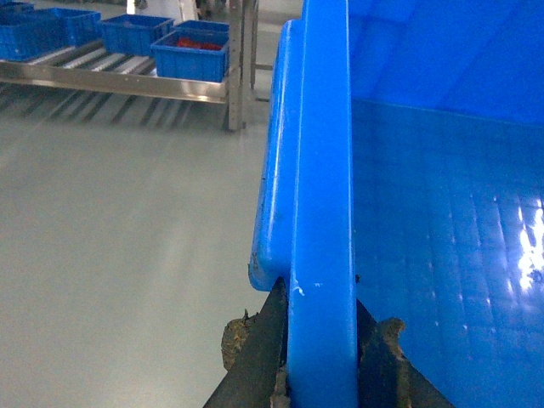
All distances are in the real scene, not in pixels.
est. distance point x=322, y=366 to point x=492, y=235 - 24.8 cm
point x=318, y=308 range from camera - 7.6 cm
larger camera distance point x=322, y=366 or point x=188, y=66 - point x=188, y=66
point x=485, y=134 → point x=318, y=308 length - 30.6 cm
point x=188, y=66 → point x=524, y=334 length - 162.9 cm
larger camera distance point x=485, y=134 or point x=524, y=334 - point x=485, y=134
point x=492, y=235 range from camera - 26.4 cm
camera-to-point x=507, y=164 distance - 29.8 cm
